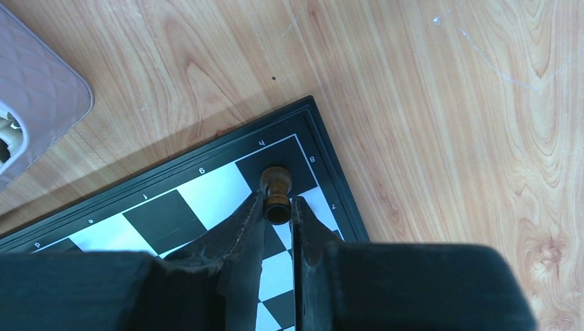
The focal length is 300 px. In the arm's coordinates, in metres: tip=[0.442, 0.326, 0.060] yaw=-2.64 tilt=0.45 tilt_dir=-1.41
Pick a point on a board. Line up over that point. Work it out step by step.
Board: at (153, 213)
Spot straight below the gripper: (277, 199)
Error right in the image ≈ -0.069 m
Error up in the image ≈ -0.015 m
Image right, in the arm's axes = (cos(yaw), sin(yaw)) = (cos(-2.64), sin(-2.64)) = (-0.877, -0.481)
Image up, in the arm's axes = (-sin(yaw), cos(yaw)) = (0.481, -0.877)
Move = error right * image right + error up * image up = -0.069 * (-0.877, -0.481) + (-0.015) * (0.481, -0.877) = (0.053, 0.046) m
Goal = tip + move = (0.442, 0.326) + (0.053, 0.046) = (0.495, 0.372) m
Distance to move = sqrt(0.053^2 + 0.046^2) = 0.070 m
Lined up already (within 0.02 m)? 0.070 >= 0.02, so no
